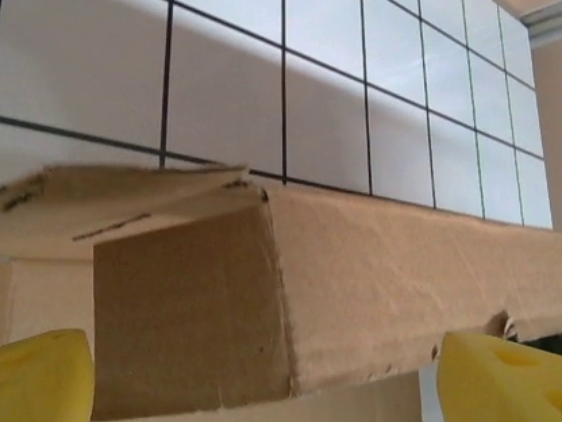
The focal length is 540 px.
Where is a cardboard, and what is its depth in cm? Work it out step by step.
Pixel: (242, 292)
Edge pixels: (216, 168), (216, 407)
Span in pixels = 407 − 168 = 239 px
Actual span ≈ 5.8 cm
Depth = focal length × actual span ÷ span in pixels = 540 × 5.8 ÷ 239 = 13.1 cm
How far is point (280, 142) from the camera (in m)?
0.380
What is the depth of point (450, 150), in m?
0.545
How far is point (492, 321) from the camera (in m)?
0.205
